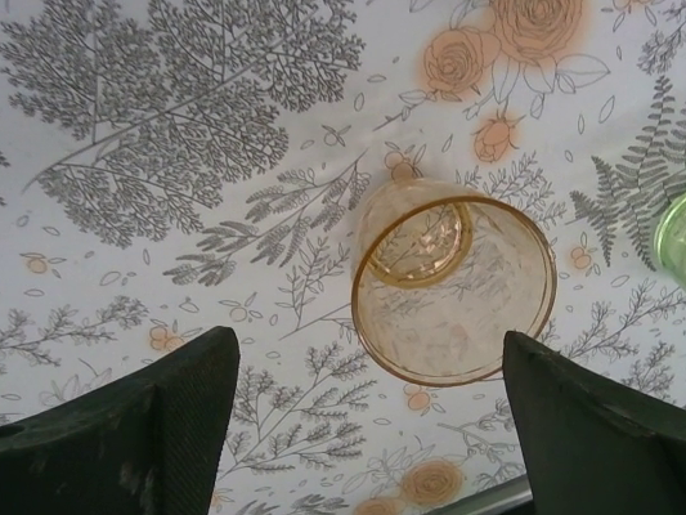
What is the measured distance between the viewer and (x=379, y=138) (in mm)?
231

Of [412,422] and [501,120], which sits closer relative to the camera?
[501,120]

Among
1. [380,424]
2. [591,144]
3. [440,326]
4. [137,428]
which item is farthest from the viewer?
[380,424]

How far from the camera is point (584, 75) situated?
0.227 m

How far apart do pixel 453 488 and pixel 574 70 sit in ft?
0.821

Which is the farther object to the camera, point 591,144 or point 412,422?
point 412,422

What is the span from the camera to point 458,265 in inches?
9.94

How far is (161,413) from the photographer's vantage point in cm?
9.6

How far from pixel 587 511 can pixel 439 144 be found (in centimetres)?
17.7

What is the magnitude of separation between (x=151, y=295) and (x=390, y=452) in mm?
164

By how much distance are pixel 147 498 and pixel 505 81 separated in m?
0.212

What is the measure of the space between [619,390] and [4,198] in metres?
0.249

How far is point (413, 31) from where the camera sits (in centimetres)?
21.6

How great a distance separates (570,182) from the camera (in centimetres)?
24.5

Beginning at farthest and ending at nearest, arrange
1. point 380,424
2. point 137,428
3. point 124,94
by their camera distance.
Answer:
1. point 380,424
2. point 124,94
3. point 137,428

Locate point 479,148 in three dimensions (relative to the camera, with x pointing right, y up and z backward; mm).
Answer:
(64, 51, -236)

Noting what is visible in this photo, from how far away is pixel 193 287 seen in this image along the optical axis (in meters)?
0.250

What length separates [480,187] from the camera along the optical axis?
0.242 metres

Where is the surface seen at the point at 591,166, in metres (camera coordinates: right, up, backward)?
(0.122, 0.045, -0.243)

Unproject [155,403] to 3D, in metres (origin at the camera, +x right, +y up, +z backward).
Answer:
(-0.035, -0.027, -0.094)

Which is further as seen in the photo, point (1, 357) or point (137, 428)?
point (1, 357)

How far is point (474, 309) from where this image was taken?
0.265 meters

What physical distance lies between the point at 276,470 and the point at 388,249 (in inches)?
5.97
